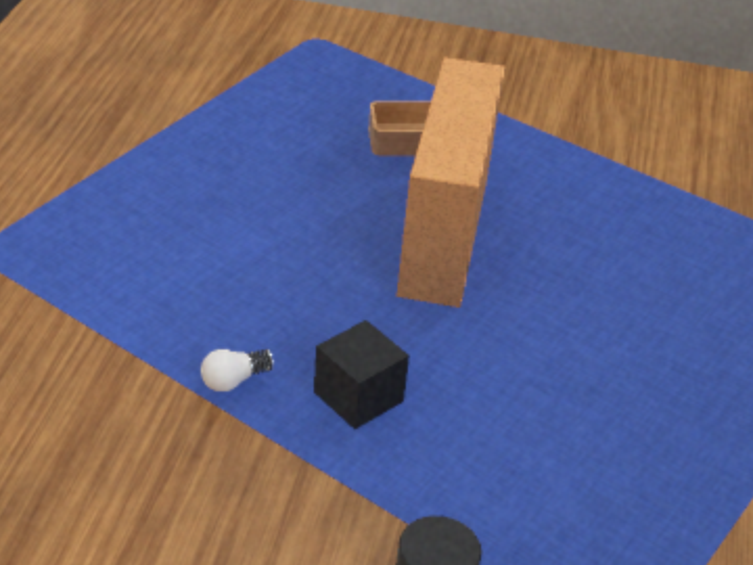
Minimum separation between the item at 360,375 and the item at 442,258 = 6cm
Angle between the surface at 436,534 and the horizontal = 0°
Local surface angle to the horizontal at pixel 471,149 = 0°
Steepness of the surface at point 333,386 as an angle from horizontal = 90°
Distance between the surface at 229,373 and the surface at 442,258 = 13cm
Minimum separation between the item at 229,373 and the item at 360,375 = 2cm
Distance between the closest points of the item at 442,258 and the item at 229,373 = 9cm
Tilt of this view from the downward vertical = 50°
